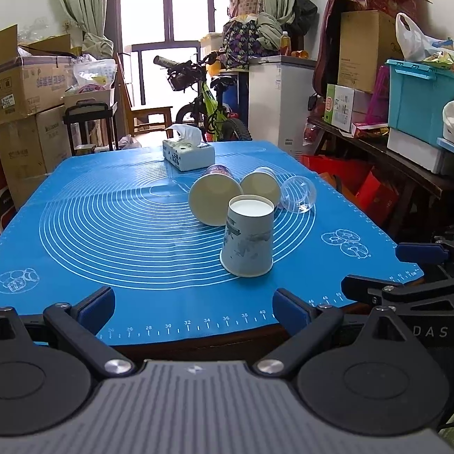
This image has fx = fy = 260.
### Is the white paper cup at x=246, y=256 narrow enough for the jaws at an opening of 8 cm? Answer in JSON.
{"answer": true}

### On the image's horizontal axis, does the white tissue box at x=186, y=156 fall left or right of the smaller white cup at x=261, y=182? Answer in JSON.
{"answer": "left"}

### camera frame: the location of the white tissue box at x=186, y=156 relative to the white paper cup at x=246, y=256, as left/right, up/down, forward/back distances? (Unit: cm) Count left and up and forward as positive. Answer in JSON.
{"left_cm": 7.8, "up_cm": 19.1, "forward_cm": 28.7}

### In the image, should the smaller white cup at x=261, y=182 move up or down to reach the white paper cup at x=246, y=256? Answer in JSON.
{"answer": "down"}

